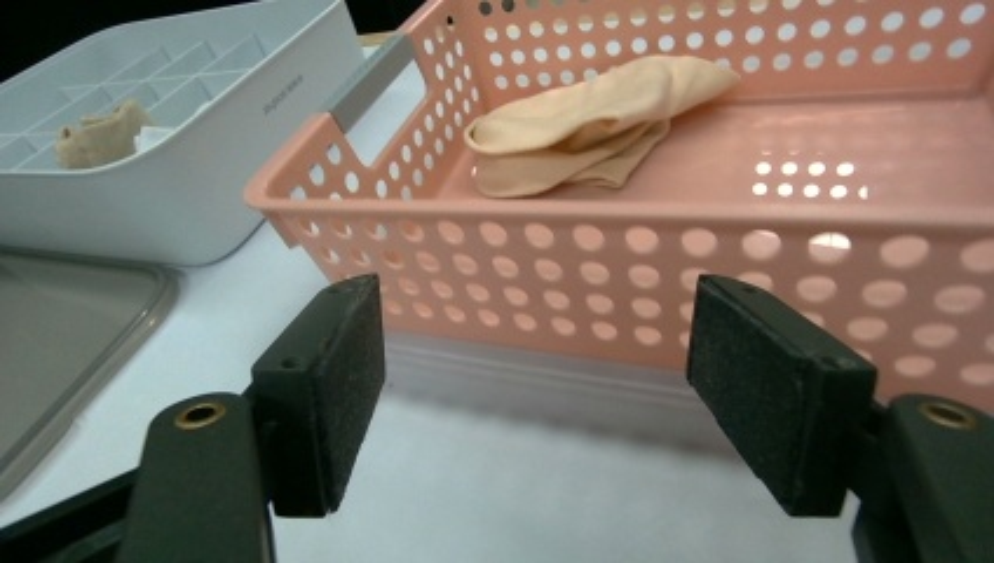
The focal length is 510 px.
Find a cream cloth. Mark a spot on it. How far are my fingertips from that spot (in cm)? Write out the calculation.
Where the fingertips would meet: at (535, 320), depth ≈ 11.2 cm
Cream cloth: at (570, 134), depth ≈ 25.2 cm
Forward = object depth - fingertip depth = 25.2 - 11.2 = 14.0 cm
Right of the fingertips ≈ 2.9 cm
Down from the fingertips ≈ -8.1 cm
Total distance = √(forward² + right² + down²) = √(14.0² + 2.9² + (-8.1)²) = 16.4 cm
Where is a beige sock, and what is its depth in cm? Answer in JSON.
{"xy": [94, 144], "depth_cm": 29.1}
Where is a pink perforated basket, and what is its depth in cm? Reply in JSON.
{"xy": [809, 191], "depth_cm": 23.4}
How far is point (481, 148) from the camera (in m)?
0.27
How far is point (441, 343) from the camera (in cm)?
22.7
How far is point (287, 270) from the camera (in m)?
0.29
